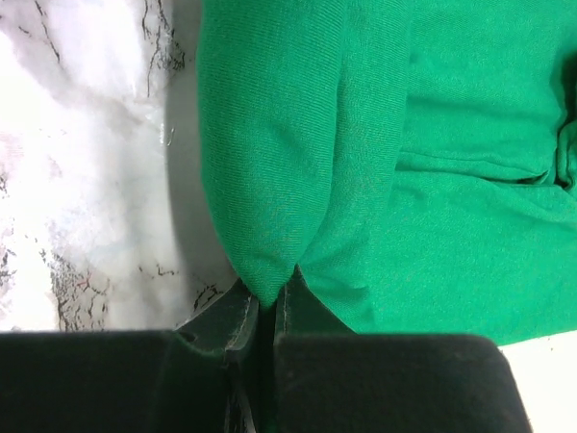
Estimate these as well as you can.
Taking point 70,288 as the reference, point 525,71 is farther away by 0.050 metres.
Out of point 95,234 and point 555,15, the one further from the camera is point 555,15.
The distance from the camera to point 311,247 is 0.134 metres.
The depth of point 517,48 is 0.178 metres.
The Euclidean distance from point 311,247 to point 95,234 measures 0.075 metres.
